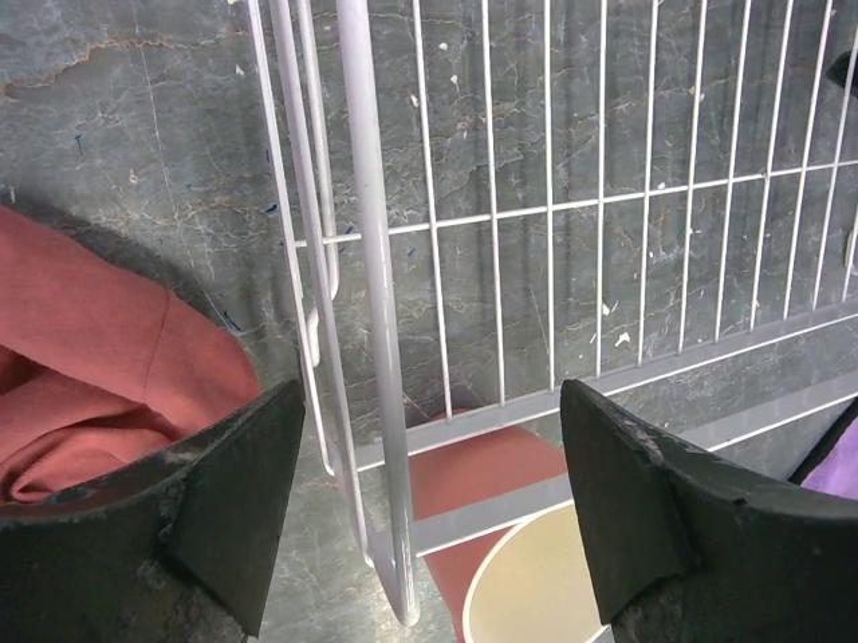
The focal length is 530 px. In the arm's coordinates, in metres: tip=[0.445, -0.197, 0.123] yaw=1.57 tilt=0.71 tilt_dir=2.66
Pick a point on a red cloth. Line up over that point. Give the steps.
Red cloth: at (114, 371)
Going straight down, the gripper lands at: (345, 307)
Error right in the picture ≈ -0.088 m
Error up in the picture ≈ -0.003 m
Picture right, in the arm's axes = (cos(yaw), sin(yaw)) = (cos(1.57), sin(1.57)) = (0.001, 1.000)
Picture up, in the arm's axes = (-sin(yaw), cos(yaw)) = (-1.000, 0.001)
Move = error right * picture right + error up * picture up = -0.088 * (0.001, 1.000) + (-0.003) * (-1.000, 0.001) = (0.003, -0.088) m
Goal = tip + move = (0.445, -0.197) + (0.003, -0.088) = (0.448, -0.285) m
Distance to move = sqrt(0.003^2 + (-0.088)^2) = 0.088 m
Already lined up (within 0.02 m)? 0.088 >= 0.02, so no
